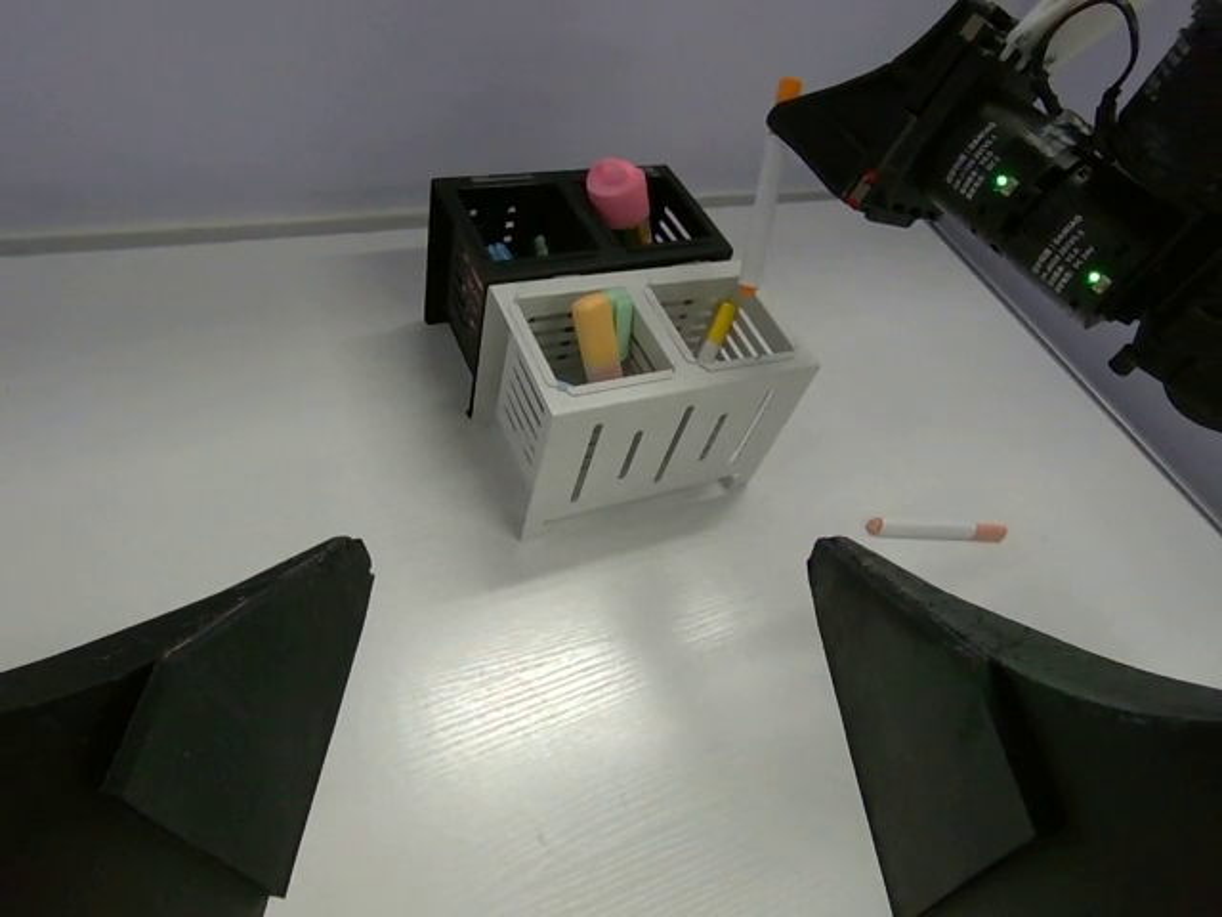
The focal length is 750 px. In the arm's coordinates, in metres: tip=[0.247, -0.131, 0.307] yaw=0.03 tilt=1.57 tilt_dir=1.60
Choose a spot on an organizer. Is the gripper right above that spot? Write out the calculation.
Organizer: at (676, 425)
Going straight down, the gripper lands at: (474, 862)
Offset right in the picture: about 0.089 m
Offset up in the picture: about 0.229 m
Picture right, in the arm's axes = (cos(yaw), sin(yaw)) = (cos(0.03), sin(0.03)) = (1.000, 0.030)
Picture up, in the arm's axes = (-sin(yaw), cos(yaw)) = (-0.030, 1.000)
Move = offset right * picture right + offset up * picture up = 0.089 * (1.000, 0.030) + 0.229 * (-0.030, 1.000) = (0.082, 0.232) m
Goal = tip + move = (0.247, -0.131) + (0.082, 0.232) = (0.329, 0.101) m
Length of the move = sqrt(0.082^2 + 0.232^2) = 0.246 m
Lined up (within 0.02 m)? 0.246 >= 0.02, so no
